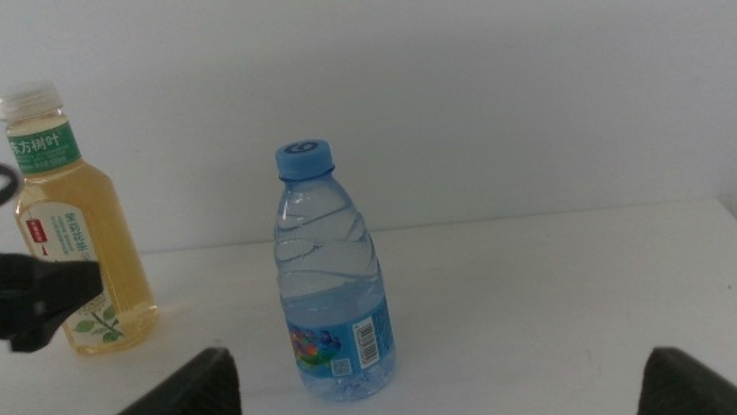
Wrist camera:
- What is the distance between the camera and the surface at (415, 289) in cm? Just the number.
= 53
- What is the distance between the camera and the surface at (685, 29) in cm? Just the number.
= 55
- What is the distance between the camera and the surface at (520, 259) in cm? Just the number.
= 55
